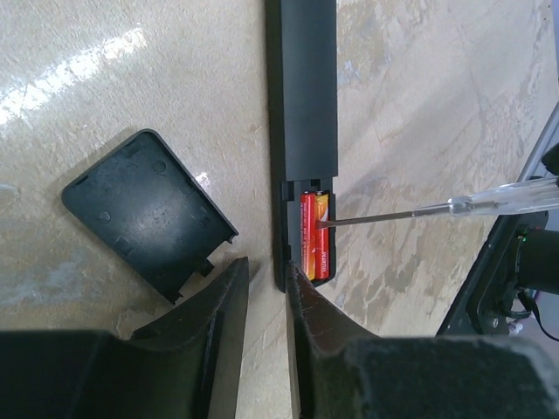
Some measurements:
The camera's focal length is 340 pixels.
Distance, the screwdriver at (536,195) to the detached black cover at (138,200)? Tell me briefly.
~14.2 centimeters
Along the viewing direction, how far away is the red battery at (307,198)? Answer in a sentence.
I'd estimate 16.2 centimeters.
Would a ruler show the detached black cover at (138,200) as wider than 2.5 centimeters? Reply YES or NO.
YES.
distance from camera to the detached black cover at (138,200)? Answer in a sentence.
Its depth is about 12.0 centimeters.
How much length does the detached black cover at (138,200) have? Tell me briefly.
About 5.4 centimeters.
